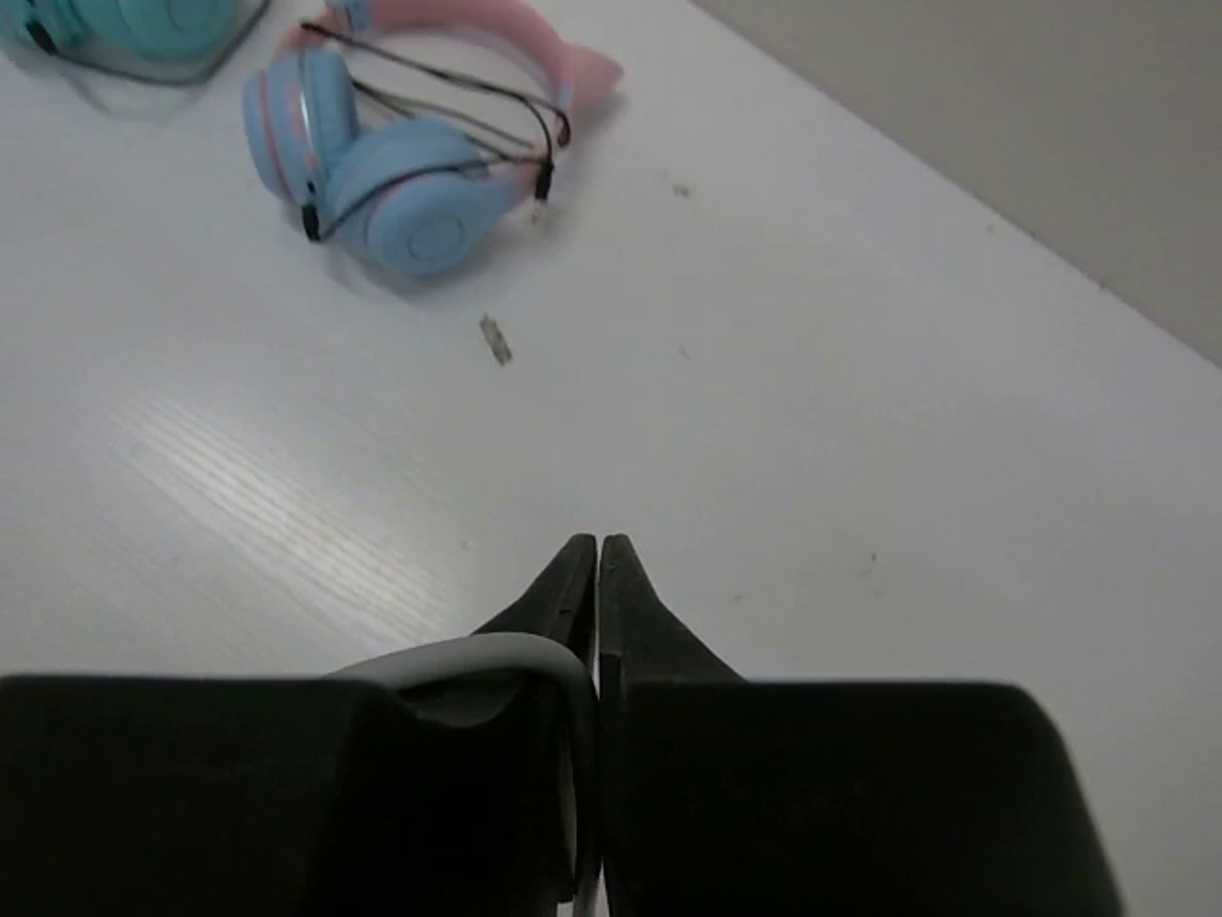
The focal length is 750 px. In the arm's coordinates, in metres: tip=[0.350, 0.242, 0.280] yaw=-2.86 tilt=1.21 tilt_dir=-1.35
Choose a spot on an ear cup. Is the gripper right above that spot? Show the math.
Ear cup: at (422, 224)
Where the gripper would land: (535, 650)
Offset right in the picture ~ -0.072 m
Offset up in the picture ~ 0.211 m
Picture right, in the arm's axes = (cos(yaw), sin(yaw)) = (cos(-2.86), sin(-2.86)) = (-0.961, -0.278)
Picture up, in the arm's axes = (-sin(yaw), cos(yaw)) = (0.278, -0.961)
Move = offset right * picture right + offset up * picture up = -0.072 * (-0.961, -0.278) + 0.211 * (0.278, -0.961) = (0.128, -0.183) m
New position = tip + move = (0.350, 0.242) + (0.128, -0.183) = (0.478, 0.059) m
Length of the move = sqrt(0.128**2 + (-0.183)**2) = 0.223 m
Lined up (within 0.02 m)? 0.223 >= 0.02, so no
